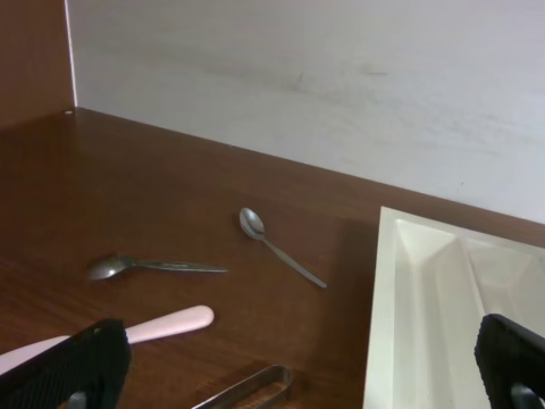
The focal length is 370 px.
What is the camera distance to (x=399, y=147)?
1.853 ft

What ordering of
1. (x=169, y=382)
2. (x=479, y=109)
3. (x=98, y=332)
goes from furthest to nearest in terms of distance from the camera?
(x=479, y=109)
(x=169, y=382)
(x=98, y=332)

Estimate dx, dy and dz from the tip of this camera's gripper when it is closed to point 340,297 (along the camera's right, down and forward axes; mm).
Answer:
(59, 57, 265)

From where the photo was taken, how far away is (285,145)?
0.632 meters

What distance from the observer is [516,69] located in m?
0.465

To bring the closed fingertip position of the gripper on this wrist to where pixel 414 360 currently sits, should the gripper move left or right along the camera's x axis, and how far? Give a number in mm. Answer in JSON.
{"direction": "right", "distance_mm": 113}

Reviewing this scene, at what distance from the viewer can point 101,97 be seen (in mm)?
718

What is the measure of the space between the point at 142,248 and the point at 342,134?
352mm

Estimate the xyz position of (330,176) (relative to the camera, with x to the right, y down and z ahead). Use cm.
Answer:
(9.7, -4.6, 60.1)

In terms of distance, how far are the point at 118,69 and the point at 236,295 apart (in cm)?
52.6

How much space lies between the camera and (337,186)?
1.882 ft

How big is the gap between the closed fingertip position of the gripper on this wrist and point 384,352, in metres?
0.176

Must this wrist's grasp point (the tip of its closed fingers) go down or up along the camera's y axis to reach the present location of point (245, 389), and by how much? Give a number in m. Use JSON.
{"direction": "down", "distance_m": 0.098}

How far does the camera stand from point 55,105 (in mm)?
700

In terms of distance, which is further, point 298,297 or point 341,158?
point 341,158

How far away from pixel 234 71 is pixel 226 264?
35.7 cm

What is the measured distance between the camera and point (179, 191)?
1.647 ft

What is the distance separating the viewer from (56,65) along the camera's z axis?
0.686 meters

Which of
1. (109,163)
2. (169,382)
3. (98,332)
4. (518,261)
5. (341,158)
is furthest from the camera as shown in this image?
(341,158)

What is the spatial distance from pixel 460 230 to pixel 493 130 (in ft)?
0.666

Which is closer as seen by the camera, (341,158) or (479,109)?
(479,109)

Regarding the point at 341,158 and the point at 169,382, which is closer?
the point at 169,382

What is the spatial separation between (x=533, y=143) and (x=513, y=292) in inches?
9.72

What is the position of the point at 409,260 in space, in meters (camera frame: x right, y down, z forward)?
(0.158, 0.065, 0.412)

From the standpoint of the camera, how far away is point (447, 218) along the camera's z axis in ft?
1.725

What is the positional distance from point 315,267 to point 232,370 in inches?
5.95

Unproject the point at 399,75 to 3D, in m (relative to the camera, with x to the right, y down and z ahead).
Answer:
(0.184, -0.187, 0.520)
